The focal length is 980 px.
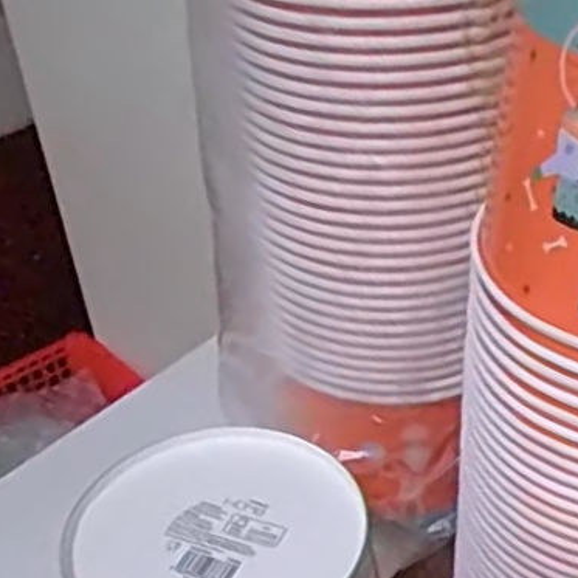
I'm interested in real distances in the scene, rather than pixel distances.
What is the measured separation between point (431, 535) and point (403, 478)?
5.3 centimetres

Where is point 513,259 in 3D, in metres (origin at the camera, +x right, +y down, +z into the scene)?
(0.091, -0.012, 0.396)

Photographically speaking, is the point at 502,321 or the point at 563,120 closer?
the point at 563,120

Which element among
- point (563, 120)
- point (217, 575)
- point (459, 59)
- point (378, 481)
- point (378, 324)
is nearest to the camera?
point (563, 120)

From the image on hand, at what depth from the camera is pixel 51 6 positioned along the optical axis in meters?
1.135

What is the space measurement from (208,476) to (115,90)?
893 millimetres

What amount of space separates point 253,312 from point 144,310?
33.74 inches

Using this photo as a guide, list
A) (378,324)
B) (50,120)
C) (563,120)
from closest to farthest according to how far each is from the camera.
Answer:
(563,120)
(378,324)
(50,120)

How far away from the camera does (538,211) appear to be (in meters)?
0.372

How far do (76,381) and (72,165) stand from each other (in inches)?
10.34

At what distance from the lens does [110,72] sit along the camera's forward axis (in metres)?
1.222

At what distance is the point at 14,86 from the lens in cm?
109.5

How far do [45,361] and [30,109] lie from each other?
0.936 ft

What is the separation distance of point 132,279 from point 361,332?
0.891 m

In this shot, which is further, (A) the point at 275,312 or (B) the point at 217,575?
(A) the point at 275,312

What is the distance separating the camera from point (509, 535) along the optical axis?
18.50 inches

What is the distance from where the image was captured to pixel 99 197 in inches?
50.07

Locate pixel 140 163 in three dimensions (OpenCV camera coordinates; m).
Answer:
(-0.192, -0.160, 1.303)

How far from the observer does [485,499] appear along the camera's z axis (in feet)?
1.568

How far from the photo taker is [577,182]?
352 mm

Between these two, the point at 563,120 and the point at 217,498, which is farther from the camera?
the point at 217,498

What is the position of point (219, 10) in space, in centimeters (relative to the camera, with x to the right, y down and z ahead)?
(-3.5, -14.0, 51.4)

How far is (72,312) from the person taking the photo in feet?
4.253
